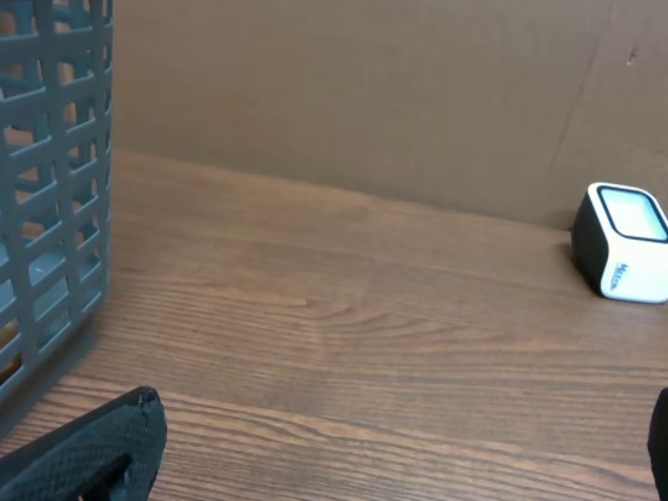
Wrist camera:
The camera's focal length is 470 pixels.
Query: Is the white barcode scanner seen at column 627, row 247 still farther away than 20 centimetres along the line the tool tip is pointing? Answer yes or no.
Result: Yes.
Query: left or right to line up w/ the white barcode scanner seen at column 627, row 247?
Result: Right.
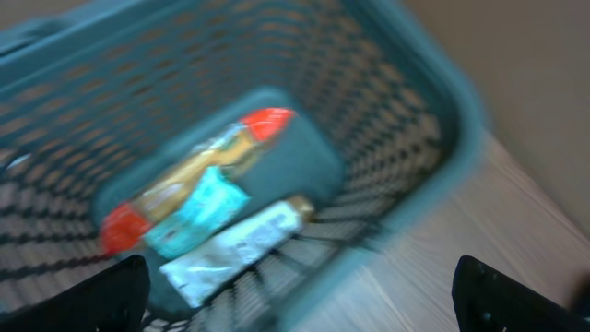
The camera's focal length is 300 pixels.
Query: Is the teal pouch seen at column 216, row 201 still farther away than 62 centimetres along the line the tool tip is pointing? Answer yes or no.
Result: No.
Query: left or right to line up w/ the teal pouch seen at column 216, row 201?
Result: Left.
